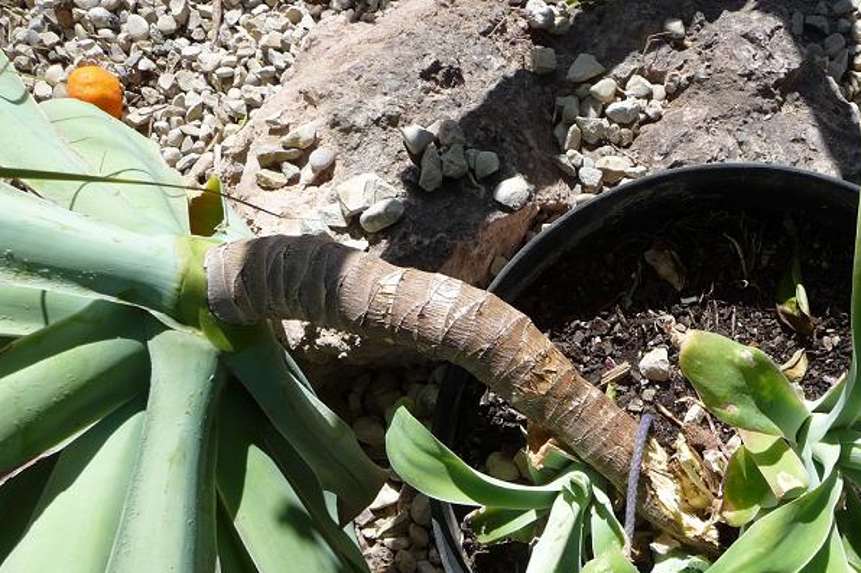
Order the thick brown stem near (x=444, y=337) and the black plastic pot near (x=772, y=202) by distance to the camera: which is closest? Reply in plain English. -> It looks like the thick brown stem is nearer.
Estimate depth: point (x=88, y=235). Give it in mm. Reply in plain English. -> Somewhere near 786 mm.
Does point (x=699, y=237) or point (x=603, y=45) sit farther from the camera? Reply in plain English. -> It would be point (x=603, y=45).
Give an estimate of the distance between the black plastic pot near (x=772, y=202) and the thick brown stem near (x=444, y=337). Give it in mm. Reply in plain English. -> approx 311 mm
